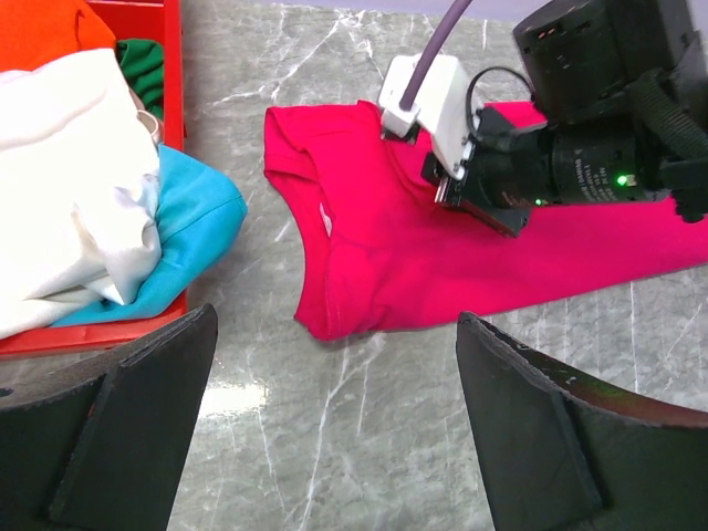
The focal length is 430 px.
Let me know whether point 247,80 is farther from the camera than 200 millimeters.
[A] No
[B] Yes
[B] Yes

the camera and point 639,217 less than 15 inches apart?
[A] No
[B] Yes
[A] No

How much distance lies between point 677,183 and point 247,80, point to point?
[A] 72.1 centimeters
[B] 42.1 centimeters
[B] 42.1 centimeters

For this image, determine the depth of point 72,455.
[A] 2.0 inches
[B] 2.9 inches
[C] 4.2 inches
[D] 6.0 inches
[B] 2.9 inches

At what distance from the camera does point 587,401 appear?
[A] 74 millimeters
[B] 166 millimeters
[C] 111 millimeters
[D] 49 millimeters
[A] 74 millimeters

